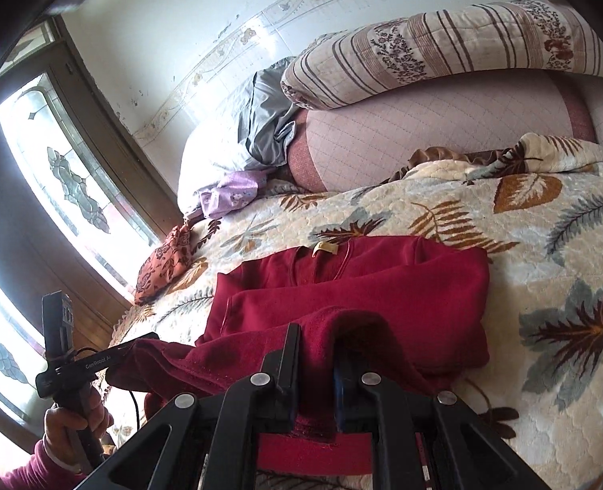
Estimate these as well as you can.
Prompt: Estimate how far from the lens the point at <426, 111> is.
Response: I'd estimate 39.6 centimetres.

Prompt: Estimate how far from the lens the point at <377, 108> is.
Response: I'd estimate 45.3 centimetres.

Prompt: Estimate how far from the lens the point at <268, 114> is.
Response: I'd estimate 62.1 centimetres.

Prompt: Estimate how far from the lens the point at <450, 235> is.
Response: I'd estimate 29.8 centimetres.

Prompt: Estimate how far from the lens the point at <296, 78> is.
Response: I'd estimate 41.8 centimetres.

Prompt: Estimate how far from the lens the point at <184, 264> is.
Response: I'd estimate 62.4 centimetres.

